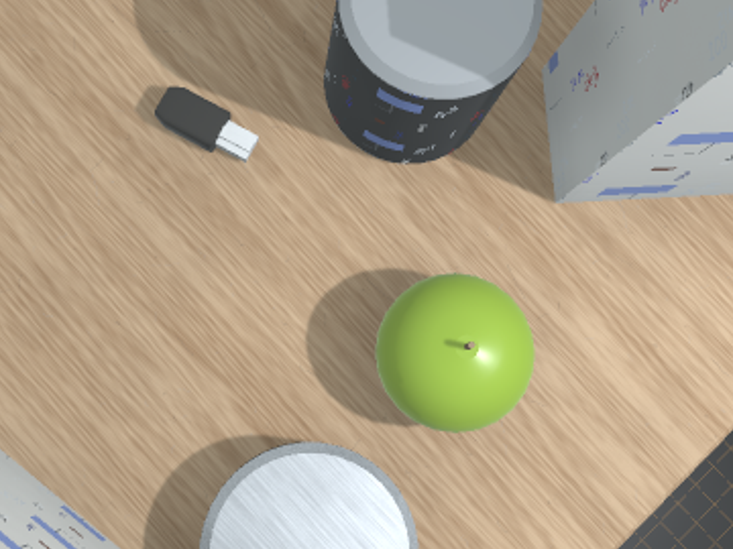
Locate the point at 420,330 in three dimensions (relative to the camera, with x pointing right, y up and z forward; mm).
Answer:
(21, -21, 456)

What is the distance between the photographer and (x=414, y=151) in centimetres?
49.3

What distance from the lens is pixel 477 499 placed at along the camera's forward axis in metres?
0.50

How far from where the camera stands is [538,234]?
1.710 ft

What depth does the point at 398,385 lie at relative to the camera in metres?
0.46

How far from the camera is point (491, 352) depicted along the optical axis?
1.488 ft

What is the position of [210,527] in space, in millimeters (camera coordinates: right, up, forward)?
(-60, -97, 459)

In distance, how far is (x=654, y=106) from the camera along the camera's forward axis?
0.39 m

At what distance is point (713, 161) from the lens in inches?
17.99

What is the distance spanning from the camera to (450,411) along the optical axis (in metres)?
0.46

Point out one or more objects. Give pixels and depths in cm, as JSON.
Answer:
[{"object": "plug", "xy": [204, 123], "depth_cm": 50.0}, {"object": "can", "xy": [428, 31], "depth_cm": 41.4}]
